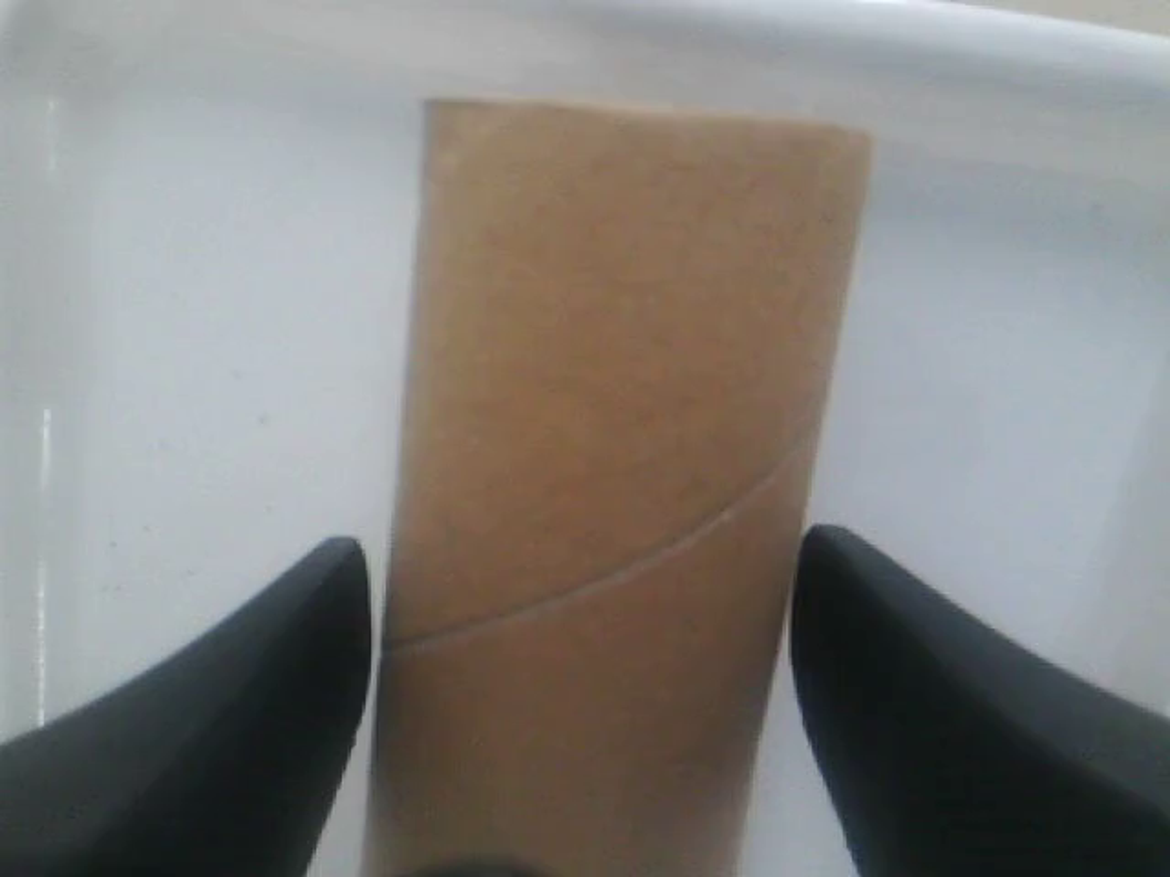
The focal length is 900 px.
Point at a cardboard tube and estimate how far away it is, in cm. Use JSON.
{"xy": [635, 273], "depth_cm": 8.7}
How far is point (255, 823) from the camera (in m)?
0.08
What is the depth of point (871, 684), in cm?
9.5
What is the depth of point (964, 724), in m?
0.08
